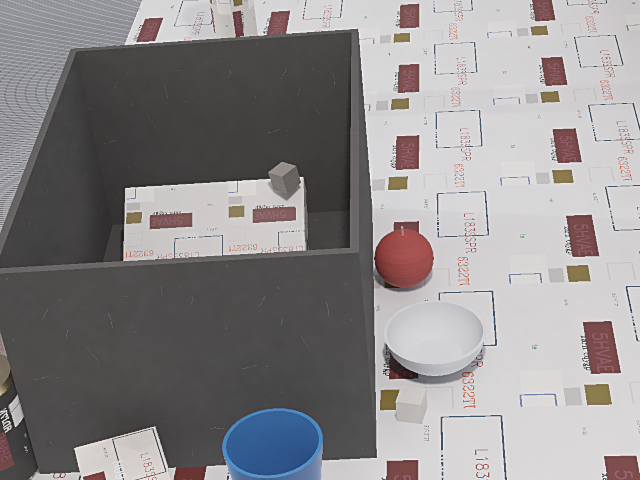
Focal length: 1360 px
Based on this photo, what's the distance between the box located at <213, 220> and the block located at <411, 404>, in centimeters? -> 32
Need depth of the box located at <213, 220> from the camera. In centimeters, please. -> 141
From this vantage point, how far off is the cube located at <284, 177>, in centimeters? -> 139
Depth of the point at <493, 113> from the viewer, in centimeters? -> 167
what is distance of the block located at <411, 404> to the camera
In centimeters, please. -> 121
